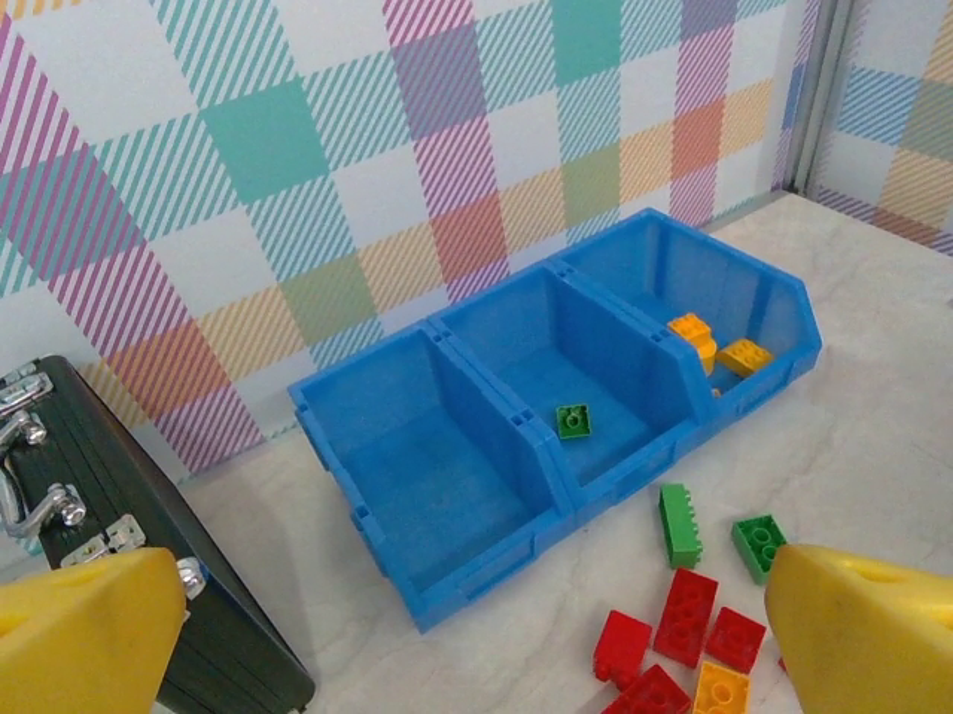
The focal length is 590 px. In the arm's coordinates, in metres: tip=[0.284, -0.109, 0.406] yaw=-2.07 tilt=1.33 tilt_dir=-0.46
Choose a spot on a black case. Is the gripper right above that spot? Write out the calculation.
Black case: pixel (90, 506)
Spot straight below the gripper: below the picture
Gap right in the picture ≈ -0.253 m
Gap up in the picture ≈ 0.158 m
Picture right, in the arm's axes = (cos(yaw), sin(yaw)) = (cos(-2.07), sin(-2.07)) = (-0.479, -0.878)
Picture up, in the arm's axes = (-sin(yaw), cos(yaw)) = (0.878, -0.479)
Move = gap right · picture right + gap up · picture up = -0.253 · (-0.479, -0.878) + 0.158 · (0.878, -0.479) = (0.260, 0.146) m
Goal = tip + move = (0.284, -0.109) + (0.260, 0.146) = (0.544, 0.037) m
Distance to move = √(0.260² + 0.146²) = 0.298 m
Lined up (within 0.02 m)? 0.298 ≥ 0.02, so no
